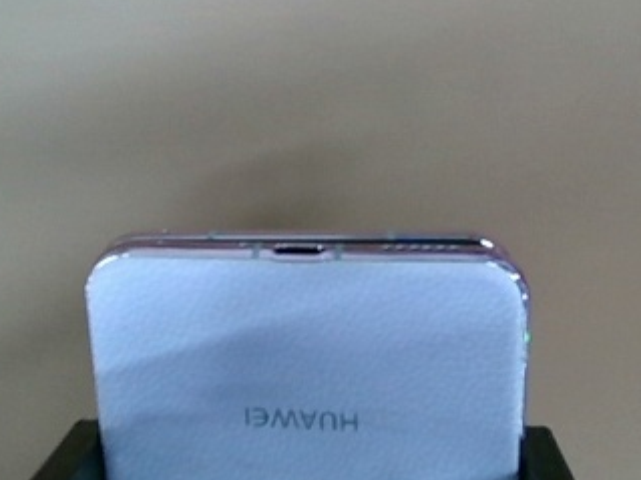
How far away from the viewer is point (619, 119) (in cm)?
32.5

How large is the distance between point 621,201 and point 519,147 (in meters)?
0.057

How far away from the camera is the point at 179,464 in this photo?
144 millimetres

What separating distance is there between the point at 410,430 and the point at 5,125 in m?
0.206

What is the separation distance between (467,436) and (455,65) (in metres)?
0.201

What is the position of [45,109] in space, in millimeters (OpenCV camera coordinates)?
(-99, -47, 281)

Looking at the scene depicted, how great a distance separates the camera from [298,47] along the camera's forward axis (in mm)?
291

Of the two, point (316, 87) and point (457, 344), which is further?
point (316, 87)

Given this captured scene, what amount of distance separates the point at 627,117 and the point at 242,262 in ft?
0.820

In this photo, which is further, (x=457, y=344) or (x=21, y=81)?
(x=21, y=81)

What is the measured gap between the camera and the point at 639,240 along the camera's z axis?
0.343 m

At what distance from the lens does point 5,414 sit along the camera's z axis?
310 mm

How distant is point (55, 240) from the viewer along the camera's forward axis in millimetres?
295

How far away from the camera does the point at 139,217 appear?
0.978 feet

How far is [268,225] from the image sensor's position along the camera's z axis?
1.013ft

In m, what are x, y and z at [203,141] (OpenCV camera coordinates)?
(-0.044, -0.038, 0.295)
